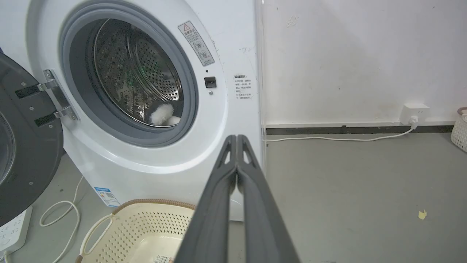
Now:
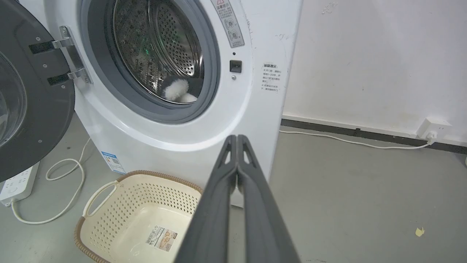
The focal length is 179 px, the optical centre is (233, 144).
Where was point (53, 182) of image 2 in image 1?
[47, 227]
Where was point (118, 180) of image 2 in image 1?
[113, 213]
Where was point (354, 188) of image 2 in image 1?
[350, 183]
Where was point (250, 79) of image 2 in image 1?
[225, 92]
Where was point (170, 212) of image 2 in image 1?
[170, 238]
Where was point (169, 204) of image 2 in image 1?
[169, 230]
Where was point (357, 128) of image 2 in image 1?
[343, 125]
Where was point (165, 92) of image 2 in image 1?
[152, 118]
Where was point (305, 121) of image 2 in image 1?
[292, 127]
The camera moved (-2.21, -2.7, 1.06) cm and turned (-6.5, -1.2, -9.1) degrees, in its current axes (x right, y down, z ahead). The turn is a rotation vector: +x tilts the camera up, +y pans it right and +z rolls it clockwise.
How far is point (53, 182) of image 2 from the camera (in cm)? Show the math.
Match in image 1: (47, 227)
Lens distortion: too large to triangulate
Depth ~ 77.1 cm
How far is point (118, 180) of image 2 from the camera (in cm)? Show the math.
Match in image 1: (113, 213)
Lens distortion: small
With the camera's turn undone = (113, 213) rotated by (6.5, 1.2, 9.1) degrees = (114, 171)
Parallax in y = 171 - 180 = -9 px, too small to triangulate
Depth ~ 56.9 cm
